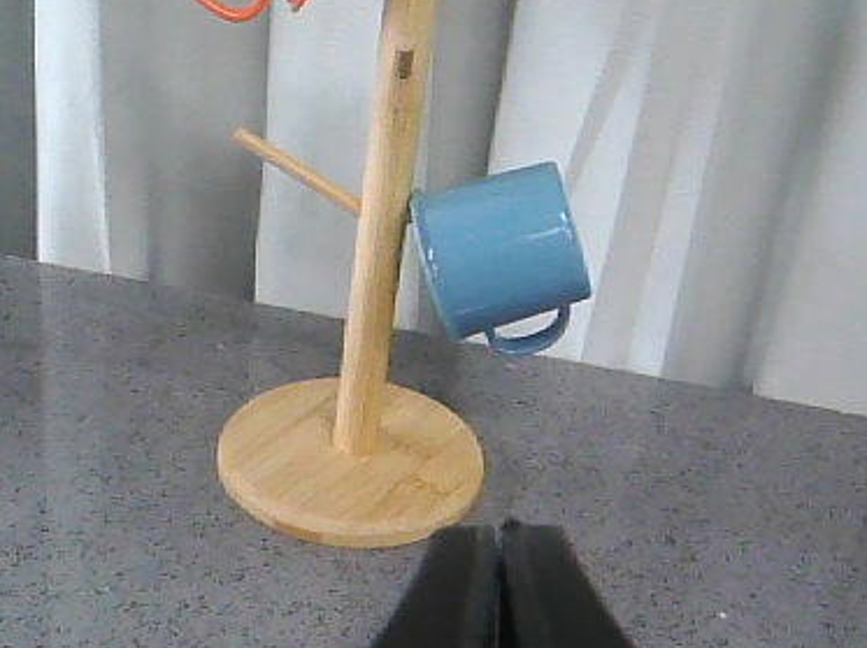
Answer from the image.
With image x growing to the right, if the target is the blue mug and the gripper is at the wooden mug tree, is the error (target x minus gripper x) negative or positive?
positive
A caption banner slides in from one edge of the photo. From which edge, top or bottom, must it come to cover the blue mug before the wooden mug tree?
top
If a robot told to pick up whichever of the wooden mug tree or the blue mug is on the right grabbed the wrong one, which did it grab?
the wooden mug tree
